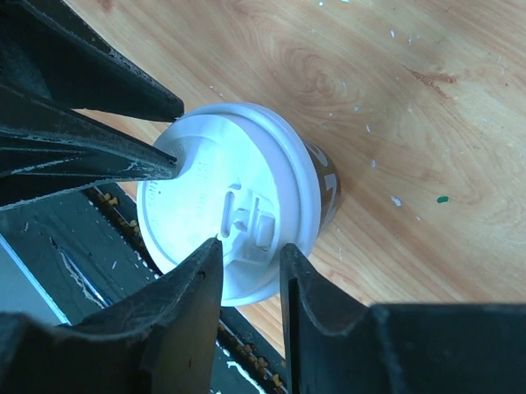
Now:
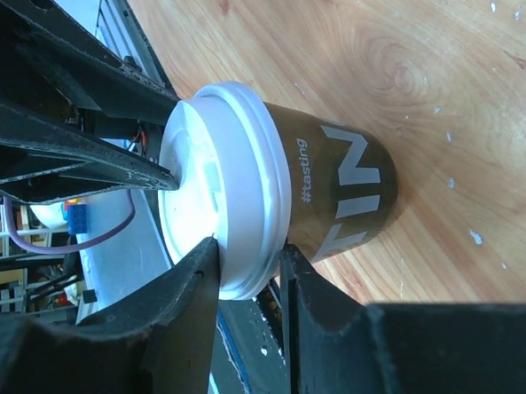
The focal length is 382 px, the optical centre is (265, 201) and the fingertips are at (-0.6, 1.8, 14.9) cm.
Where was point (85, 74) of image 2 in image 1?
[58, 57]
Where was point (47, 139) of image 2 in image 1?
[58, 128]
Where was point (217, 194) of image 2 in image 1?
[236, 192]
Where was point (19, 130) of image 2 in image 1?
[25, 118]
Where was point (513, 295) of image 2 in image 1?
[426, 238]
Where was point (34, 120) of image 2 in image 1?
[38, 104]
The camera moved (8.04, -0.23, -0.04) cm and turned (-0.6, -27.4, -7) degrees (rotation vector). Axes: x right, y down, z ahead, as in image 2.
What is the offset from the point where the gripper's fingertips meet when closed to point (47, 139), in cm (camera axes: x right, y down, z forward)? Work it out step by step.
Match in image 1: (58, 128)
Lens distortion: small
Without the rotation = (58, 128) rotated by (0.6, 27.4, 7) degrees = (266, 121)
Shift in x = 266 - 47 = 219 px
Pixels from centre = 266 - 265 = 1 px
Depth = (focal length * move right - pixels from centre * move ahead) / shift = (382 * 8.04 - 1 * (-0.04)) / 219 = (3071.28 - (-0.04)) / 219 = 3071.32 / 219 = 14.0 cm
Right of the camera = (x - centre x) * depth / focal length = (47 - 265) * 14.0 / 382 = -8.0 cm
Down from the camera = (y - centre y) * depth / focal length = (139 - 201) * 14.0 / 382 = -2.3 cm
From the fingertips = (right, down, depth) - fingertips = (-8.0, -2.3, 14.0) - (-0.6, 1.8, 14.9) = (-7.4, -4.1, -0.9) cm
Between the fingers? no
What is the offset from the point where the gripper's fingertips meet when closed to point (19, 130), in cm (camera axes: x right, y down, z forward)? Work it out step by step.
Match in image 1: (25, 118)
Lens distortion: small
Without the rotation = (25, 118) rotated by (0.6, 27.4, 7) degrees = (243, 112)
Shift in x = 243 - 19 = 224 px
Pixels from centre = 243 - 265 = -22 px
Depth = (focal length * move right - pixels from centre * move ahead) / shift = (382 * 8.04 - (-22) * (-0.04)) / 224 = (3071.28 - 0.88) / 224 = 3070.4 / 224 = 13.7 cm
Right of the camera ~ -9.0 cm
Down from the camera ~ -2.6 cm
From the fingertips = (right, down, depth) - fingertips = (-9.0, -2.6, 13.7) - (-0.6, 1.8, 14.9) = (-8.4, -4.4, -1.2) cm
Between the fingers? no
